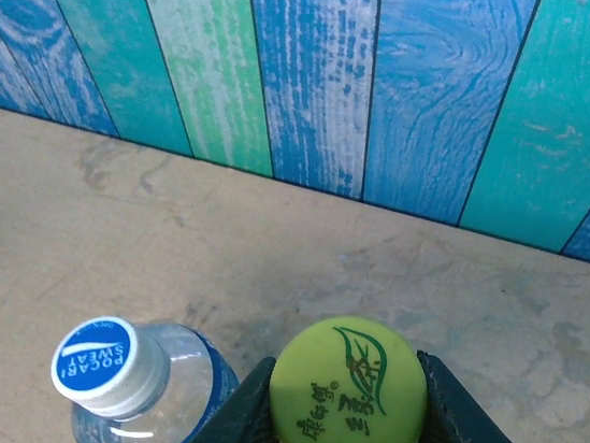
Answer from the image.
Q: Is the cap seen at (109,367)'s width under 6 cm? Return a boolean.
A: True
